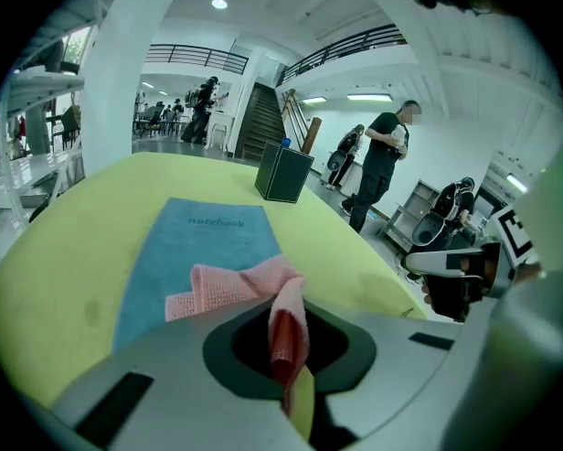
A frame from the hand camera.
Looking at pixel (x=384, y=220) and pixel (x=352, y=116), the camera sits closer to pixel (x=384, y=220).
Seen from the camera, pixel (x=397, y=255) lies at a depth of 6.2ft.
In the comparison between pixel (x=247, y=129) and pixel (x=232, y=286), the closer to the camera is pixel (x=232, y=286).
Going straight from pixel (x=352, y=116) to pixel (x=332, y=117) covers 2.4ft.
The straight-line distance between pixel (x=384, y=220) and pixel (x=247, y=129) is 9.9ft.
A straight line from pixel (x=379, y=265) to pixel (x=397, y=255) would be 8.1ft long.
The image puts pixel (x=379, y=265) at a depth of 0.7ft.
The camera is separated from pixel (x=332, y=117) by 11.0ft.
